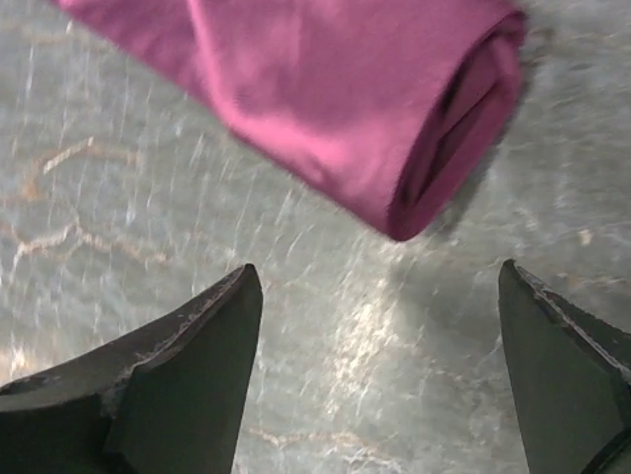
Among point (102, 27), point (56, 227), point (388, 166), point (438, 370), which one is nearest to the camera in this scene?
point (388, 166)

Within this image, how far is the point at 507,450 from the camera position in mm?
170

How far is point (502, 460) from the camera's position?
0.171 m

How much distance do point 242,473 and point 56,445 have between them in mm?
169

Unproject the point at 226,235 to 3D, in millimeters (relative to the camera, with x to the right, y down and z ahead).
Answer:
(-33, -1, 224)

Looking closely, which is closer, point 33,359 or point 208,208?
point 208,208

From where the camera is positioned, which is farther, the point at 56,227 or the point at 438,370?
the point at 56,227

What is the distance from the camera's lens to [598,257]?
0.158 metres

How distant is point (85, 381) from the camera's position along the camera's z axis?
81 millimetres

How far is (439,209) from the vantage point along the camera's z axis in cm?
18.0

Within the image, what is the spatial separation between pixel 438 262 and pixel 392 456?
66 mm

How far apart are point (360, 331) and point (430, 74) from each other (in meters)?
0.089

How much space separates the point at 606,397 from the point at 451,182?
4.15 inches

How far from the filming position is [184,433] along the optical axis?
9.8cm

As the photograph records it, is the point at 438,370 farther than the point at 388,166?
Yes

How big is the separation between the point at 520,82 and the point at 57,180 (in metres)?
0.207

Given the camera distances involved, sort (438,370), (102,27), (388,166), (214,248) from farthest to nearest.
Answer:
1. (102,27)
2. (214,248)
3. (438,370)
4. (388,166)

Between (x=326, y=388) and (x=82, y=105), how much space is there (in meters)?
0.167

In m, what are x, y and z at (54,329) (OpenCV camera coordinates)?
(-0.114, 0.040, 0.270)

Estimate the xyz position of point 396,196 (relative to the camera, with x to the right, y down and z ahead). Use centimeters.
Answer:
(2.3, -1.1, 16.1)

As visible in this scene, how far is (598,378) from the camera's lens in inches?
3.04

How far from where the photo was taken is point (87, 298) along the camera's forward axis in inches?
10.25

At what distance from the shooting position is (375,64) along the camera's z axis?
0.168 meters
